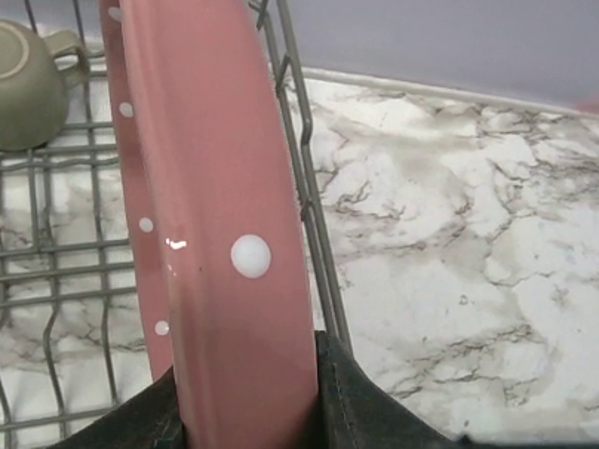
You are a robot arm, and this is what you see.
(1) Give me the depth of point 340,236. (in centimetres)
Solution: approximately 40.6 centimetres
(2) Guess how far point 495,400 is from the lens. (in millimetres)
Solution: approximately 383 millimetres
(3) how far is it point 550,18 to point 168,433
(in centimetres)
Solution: approximately 42.5 centimetres
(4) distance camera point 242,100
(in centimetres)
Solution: approximately 10.1 centimetres
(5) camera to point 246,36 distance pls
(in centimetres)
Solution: approximately 10.6 centimetres
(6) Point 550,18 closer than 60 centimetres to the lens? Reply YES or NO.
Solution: YES
